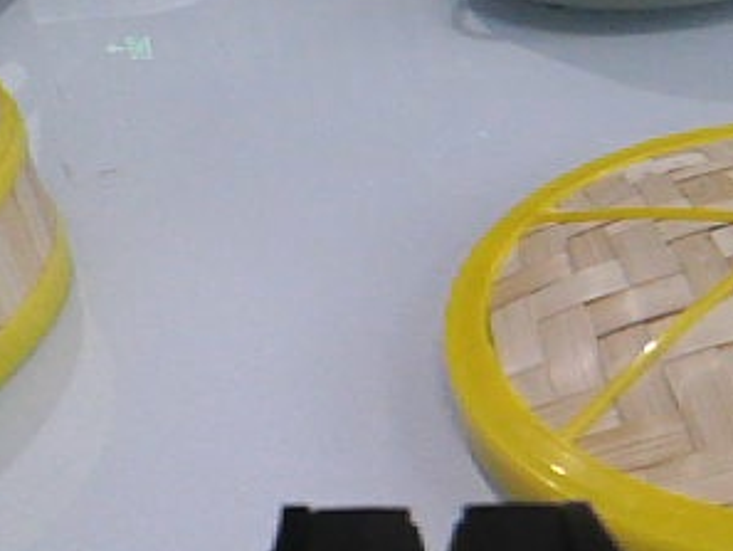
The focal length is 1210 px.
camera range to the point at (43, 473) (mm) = 382
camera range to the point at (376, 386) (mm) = 388
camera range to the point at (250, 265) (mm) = 462
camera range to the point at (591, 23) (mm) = 596
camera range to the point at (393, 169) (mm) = 508
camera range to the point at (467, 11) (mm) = 637
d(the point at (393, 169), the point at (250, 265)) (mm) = 82
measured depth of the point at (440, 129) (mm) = 531
